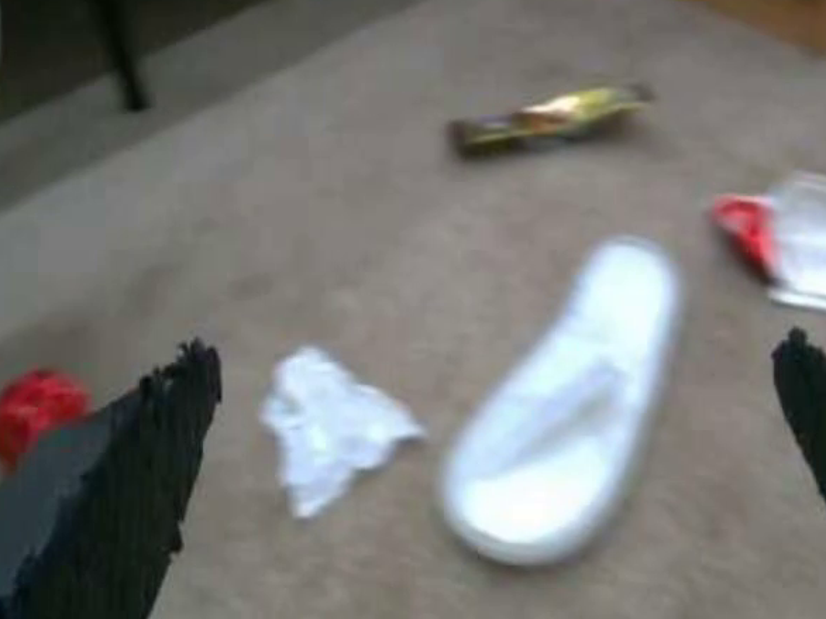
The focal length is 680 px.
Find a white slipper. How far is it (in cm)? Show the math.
Position in the image: (564, 409)
Edge pixels: (477, 553), (679, 277)
Span in the image = sqrt((679 - 477)^2 + (553 - 277)^2) = 342 px
Actual span ≈ 24.8 cm
Distance = focal length * actual span / span in the image = 680 * 24.8 / 342 = 49.3 cm
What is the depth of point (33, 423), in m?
0.460
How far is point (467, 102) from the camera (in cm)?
76.1
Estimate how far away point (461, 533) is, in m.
0.417
